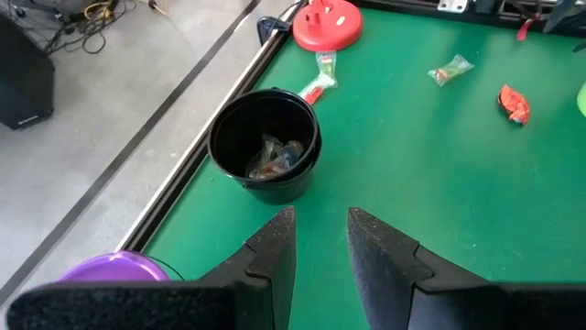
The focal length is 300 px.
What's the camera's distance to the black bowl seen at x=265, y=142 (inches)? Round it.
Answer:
19
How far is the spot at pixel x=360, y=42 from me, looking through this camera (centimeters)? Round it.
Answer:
61
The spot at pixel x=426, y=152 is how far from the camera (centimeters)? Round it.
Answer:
46
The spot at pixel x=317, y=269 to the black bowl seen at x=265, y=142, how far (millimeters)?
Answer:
211
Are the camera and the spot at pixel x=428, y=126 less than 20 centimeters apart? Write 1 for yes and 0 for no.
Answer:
0
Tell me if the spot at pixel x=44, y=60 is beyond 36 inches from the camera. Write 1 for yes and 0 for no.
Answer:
1
